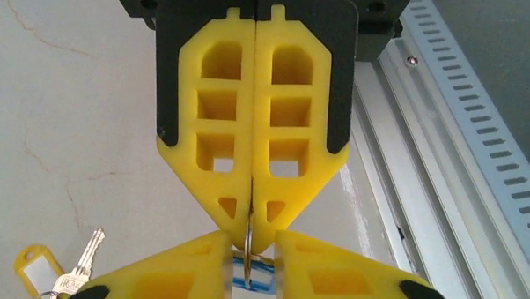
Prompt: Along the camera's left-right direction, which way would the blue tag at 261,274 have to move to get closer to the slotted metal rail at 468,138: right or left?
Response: Right.

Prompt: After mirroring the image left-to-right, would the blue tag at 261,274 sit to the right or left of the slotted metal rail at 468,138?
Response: Right.

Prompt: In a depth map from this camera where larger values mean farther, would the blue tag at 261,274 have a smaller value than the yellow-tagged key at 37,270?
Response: Yes.

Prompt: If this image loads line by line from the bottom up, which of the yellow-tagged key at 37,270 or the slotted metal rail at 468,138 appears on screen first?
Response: The yellow-tagged key.

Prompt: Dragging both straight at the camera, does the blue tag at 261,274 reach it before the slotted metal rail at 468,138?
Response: Yes.

